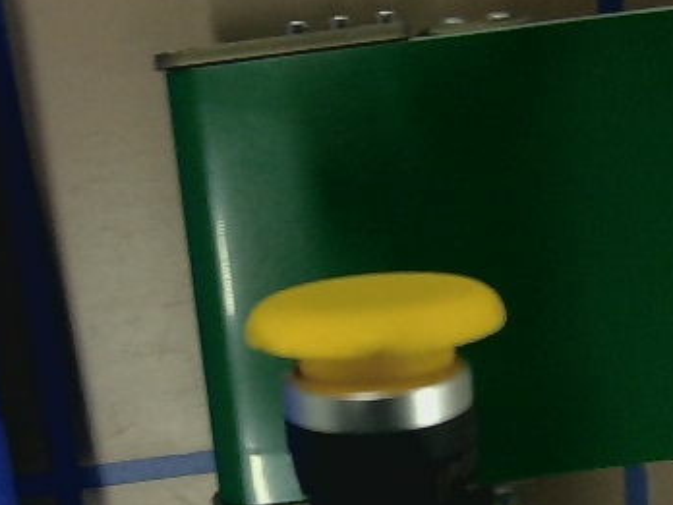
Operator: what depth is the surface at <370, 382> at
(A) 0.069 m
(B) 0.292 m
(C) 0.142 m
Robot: (C)
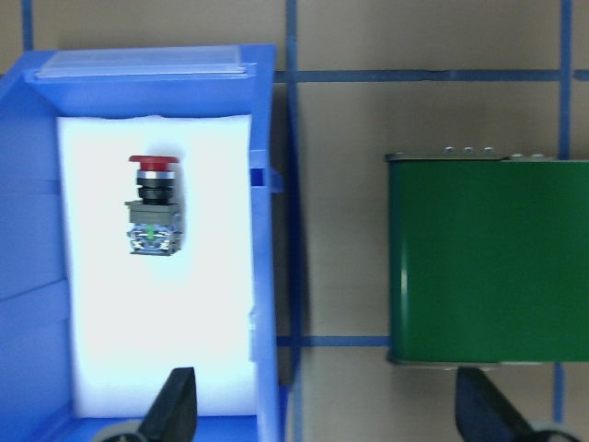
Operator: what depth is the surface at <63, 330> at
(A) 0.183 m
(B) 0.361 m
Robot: (B)
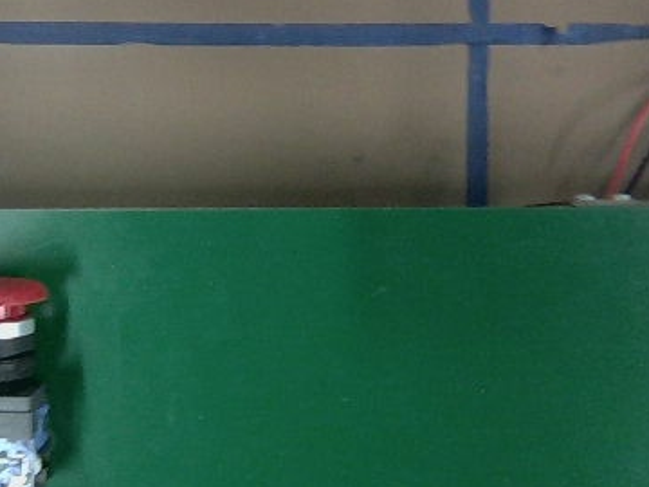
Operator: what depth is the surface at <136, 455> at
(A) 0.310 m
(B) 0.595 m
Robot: (A)
